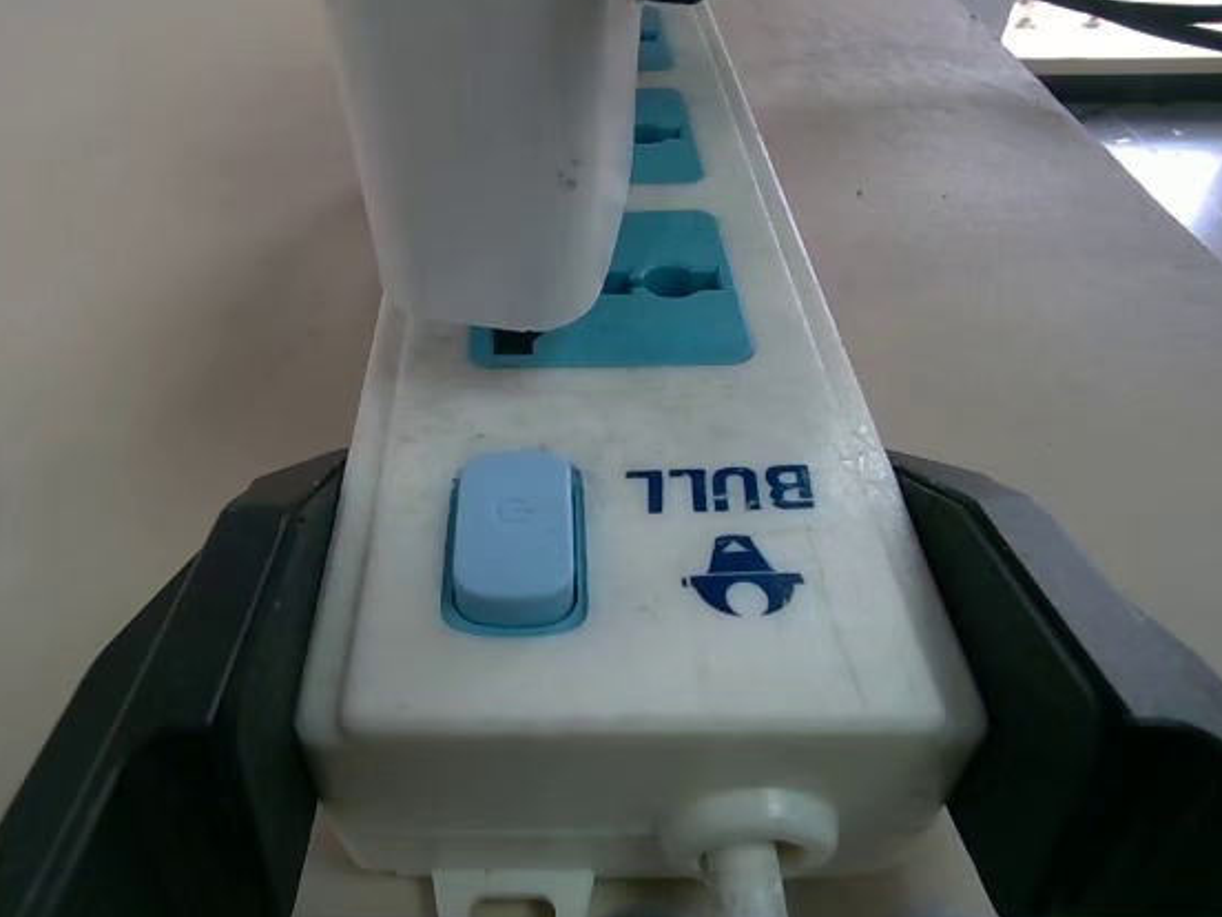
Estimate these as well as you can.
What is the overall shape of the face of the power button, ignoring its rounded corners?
Rectangular
Where along the depth axis is the blue switch at (514, 543), counting from the camera? Say it as you would aloud.
Three inches.
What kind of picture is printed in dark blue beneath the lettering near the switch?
A bull's head logo
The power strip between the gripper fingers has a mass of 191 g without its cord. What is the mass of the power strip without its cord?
191 g
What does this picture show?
A white power strip with teal sockets and a light blue switch sits between two dark gripper fingers, with a white plug-like block above one of the sockets.
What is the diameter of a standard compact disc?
12 centimetres
